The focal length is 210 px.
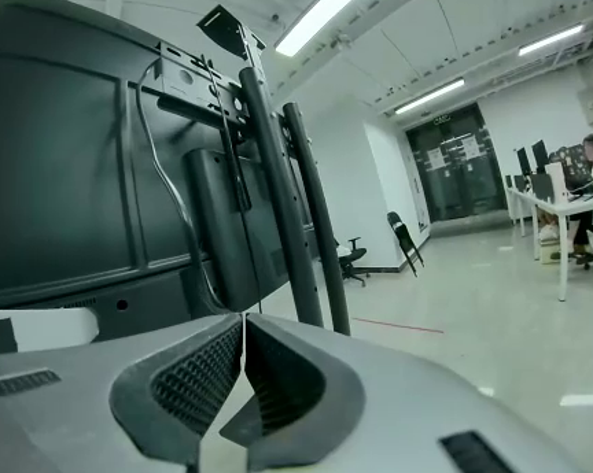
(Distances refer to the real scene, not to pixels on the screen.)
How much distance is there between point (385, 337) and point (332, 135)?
121.40 inches

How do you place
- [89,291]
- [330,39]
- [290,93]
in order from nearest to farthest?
[89,291] < [330,39] < [290,93]

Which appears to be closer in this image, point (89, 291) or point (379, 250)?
point (89, 291)

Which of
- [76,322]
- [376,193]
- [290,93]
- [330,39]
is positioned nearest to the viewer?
[76,322]

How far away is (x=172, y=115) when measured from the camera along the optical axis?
0.308 m

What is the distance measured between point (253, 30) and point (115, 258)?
7.193ft

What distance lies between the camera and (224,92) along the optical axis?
33.3 cm

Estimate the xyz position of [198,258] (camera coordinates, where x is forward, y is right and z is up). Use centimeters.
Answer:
(31.1, -15.7, -3.9)

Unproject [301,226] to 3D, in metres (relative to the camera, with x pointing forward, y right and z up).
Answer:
(0.403, 0.010, 0.018)

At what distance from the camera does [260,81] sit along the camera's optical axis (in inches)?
14.61

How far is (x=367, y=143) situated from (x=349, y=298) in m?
2.301

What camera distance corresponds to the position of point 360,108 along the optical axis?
3.137 meters

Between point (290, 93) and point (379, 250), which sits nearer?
point (290, 93)

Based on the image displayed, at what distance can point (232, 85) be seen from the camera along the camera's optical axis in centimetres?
36.0

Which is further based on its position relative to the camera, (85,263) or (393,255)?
(393,255)

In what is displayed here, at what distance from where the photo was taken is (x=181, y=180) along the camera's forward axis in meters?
0.314

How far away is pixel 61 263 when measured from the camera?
0.137m

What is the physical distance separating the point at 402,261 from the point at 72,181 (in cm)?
384.6

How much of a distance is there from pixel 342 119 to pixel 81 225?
375.6cm

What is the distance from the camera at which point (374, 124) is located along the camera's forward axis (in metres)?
3.384

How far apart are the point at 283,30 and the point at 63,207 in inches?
89.78

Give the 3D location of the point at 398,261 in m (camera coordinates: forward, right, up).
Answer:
(3.278, 1.620, -0.404)

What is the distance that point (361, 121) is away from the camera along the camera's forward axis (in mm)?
3035
